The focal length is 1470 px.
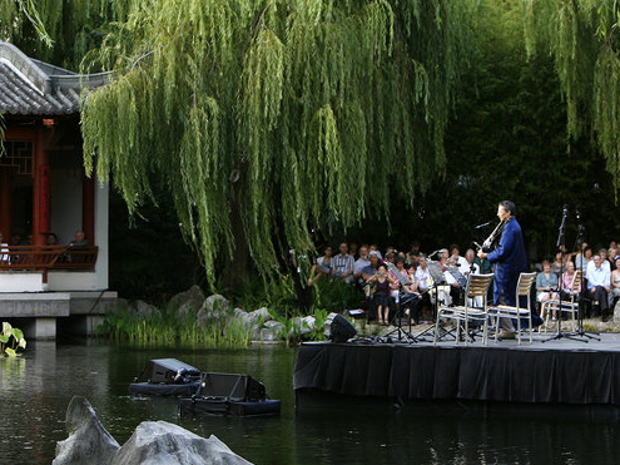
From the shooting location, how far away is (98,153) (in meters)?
22.9

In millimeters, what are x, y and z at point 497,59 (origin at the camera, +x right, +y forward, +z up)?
(3400, 26443, 3127)

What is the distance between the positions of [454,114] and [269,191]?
402 cm

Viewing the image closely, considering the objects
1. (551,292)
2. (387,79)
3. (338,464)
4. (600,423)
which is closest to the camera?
(338,464)

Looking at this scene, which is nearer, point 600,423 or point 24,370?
point 600,423

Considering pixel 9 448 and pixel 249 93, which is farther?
pixel 249 93

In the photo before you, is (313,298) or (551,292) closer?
(551,292)

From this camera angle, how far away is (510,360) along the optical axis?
14660mm

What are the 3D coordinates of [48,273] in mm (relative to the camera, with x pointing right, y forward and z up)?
(-4494, 25265, -708)

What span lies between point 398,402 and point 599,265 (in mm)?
8633

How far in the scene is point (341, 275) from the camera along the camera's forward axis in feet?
82.8

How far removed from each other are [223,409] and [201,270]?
13.8m

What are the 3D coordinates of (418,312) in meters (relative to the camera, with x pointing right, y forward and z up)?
(1.82, 24.49, -1.34)

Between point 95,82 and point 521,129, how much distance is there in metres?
7.84

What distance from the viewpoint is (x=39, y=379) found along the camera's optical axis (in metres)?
18.0

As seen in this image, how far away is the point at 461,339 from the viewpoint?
53.5 feet

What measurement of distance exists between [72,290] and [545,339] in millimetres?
11195

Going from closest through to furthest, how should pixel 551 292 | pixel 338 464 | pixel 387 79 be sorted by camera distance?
1. pixel 338 464
2. pixel 551 292
3. pixel 387 79

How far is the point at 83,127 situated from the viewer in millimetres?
22666

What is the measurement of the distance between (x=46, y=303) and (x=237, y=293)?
11.3 feet

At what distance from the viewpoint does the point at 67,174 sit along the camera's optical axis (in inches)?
1087

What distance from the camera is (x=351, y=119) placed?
22085 mm

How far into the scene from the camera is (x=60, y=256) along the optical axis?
26023 mm
